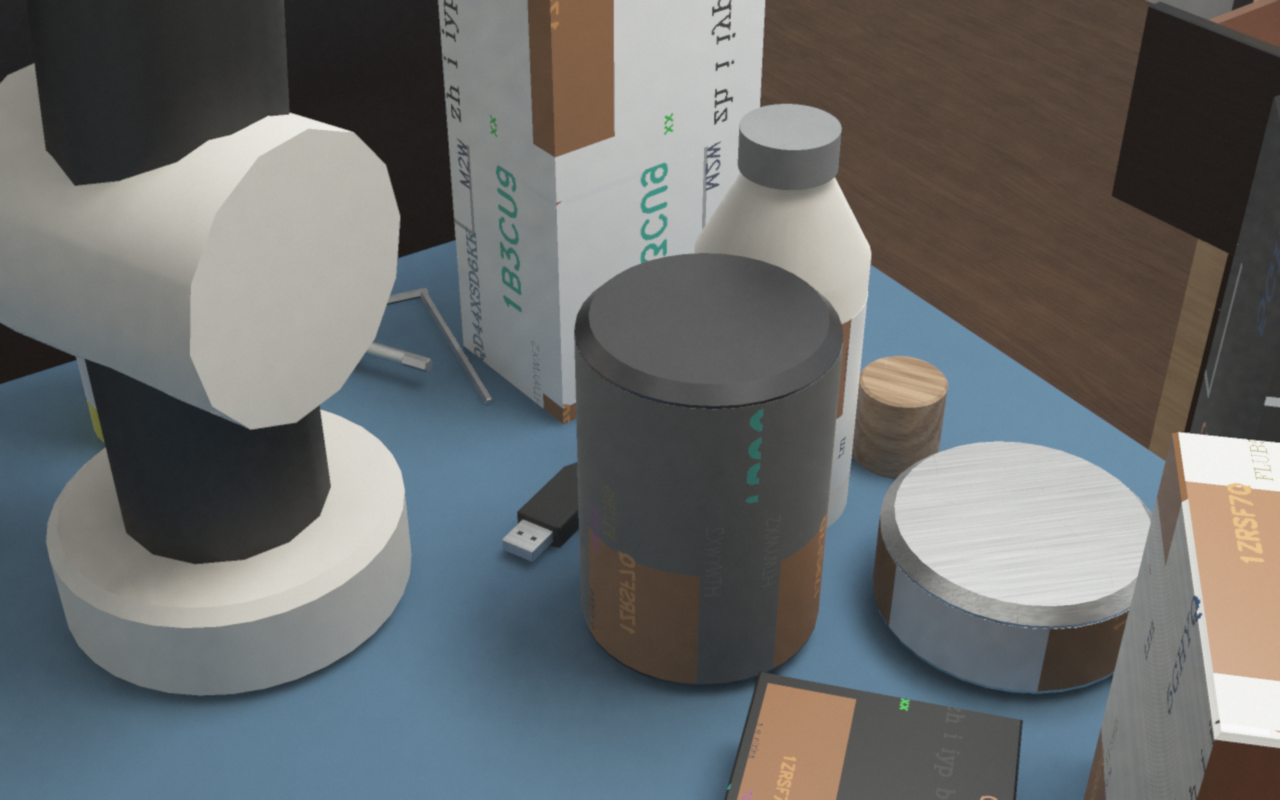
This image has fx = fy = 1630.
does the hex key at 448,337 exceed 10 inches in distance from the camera yes
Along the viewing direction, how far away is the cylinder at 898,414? 21.6 inches from the camera.
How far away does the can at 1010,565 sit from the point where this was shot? Maybe 18.8 inches.
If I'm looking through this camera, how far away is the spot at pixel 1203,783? Approximately 8.7 inches.
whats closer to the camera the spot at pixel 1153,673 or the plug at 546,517 It's the spot at pixel 1153,673.
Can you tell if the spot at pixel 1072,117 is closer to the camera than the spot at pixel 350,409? no
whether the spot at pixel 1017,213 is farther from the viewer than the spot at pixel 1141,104 yes
